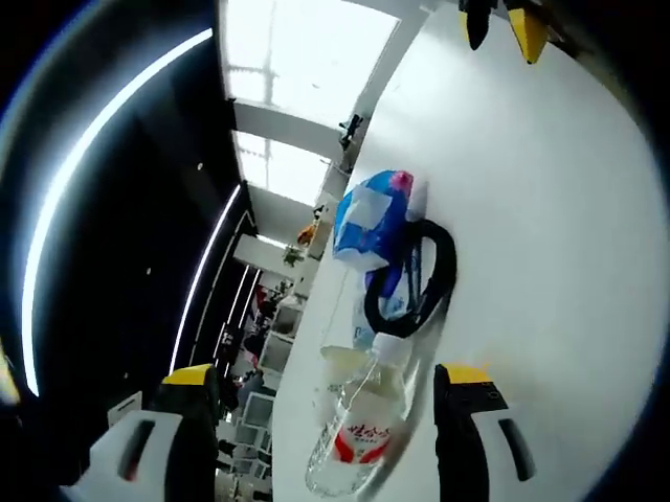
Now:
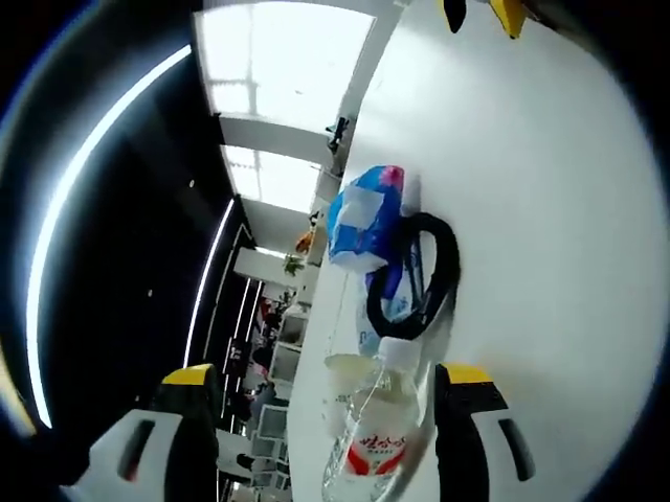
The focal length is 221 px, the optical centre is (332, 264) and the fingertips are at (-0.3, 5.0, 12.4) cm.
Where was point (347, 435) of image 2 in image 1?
[336, 422]
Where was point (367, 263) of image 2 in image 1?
[370, 262]
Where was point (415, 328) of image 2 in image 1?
[408, 327]
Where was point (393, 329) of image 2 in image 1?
[388, 327]
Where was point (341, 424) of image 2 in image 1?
[331, 411]
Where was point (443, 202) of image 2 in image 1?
[447, 210]
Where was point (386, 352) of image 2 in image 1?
[380, 347]
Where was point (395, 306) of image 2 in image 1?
[391, 305]
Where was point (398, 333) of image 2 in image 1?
[393, 330]
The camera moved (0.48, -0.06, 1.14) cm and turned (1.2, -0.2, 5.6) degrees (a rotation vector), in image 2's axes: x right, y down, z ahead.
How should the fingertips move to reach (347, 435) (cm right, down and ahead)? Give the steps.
Same point in image 1: (336, 422)
Lens distortion: too large to triangulate
Depth ≈ 13.7 cm
Right of the camera ≈ 1.2 cm
Down from the camera ≈ 13.7 cm
Offset = (right, down, depth) − fingertips = (1.2, 13.7, 13.7) − (-0.3, 5.0, 12.4) = (1.5, 8.7, 1.3) cm
Between the fingers? no
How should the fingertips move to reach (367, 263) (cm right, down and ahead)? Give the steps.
Same point in image 1: (370, 262)
Lens distortion: small
Without the rotation = (370, 262) rotated by (-1.2, 0.2, -5.6) degrees = (371, 263)
Disparity in x = 371 − 367 = 4 px, too small to triangulate
Depth ≈ 26.2 cm
Right of the camera ≈ 4.3 cm
Down from the camera ≈ -0.1 cm
Offset = (right, down, depth) − fingertips = (4.3, -0.1, 26.2) − (-0.3, 5.0, 12.4) = (4.6, -5.1, 13.8) cm
Between the fingers? no
